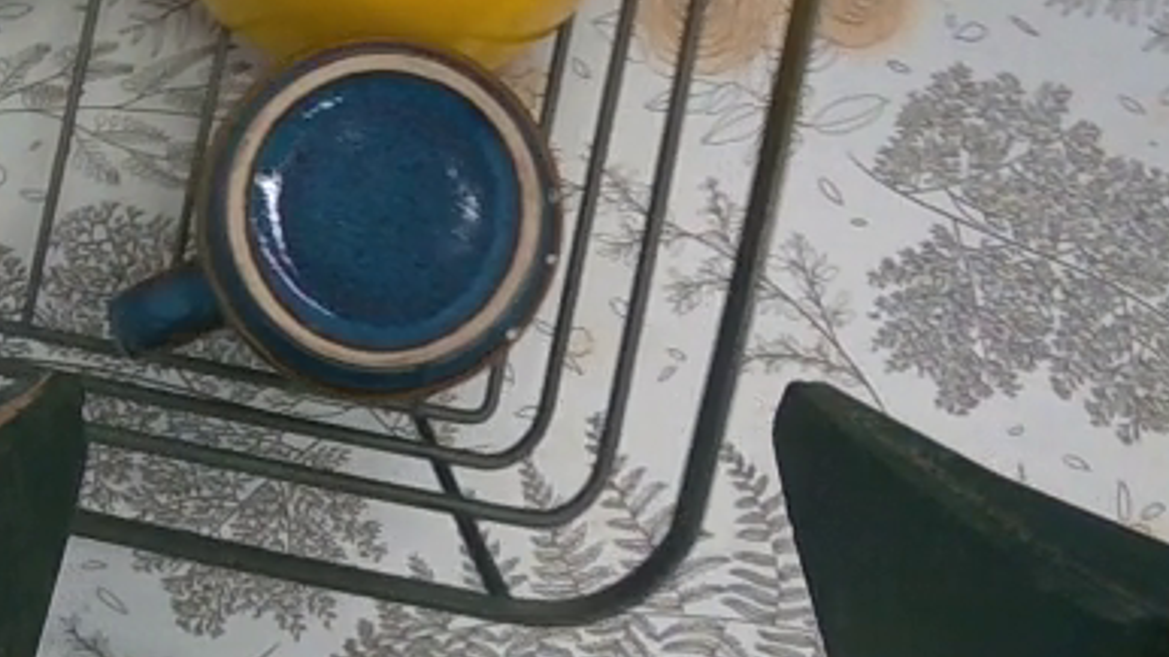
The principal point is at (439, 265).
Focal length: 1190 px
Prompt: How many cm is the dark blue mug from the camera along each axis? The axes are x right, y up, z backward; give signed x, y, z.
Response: [-1.0, 0.6, -19.0]

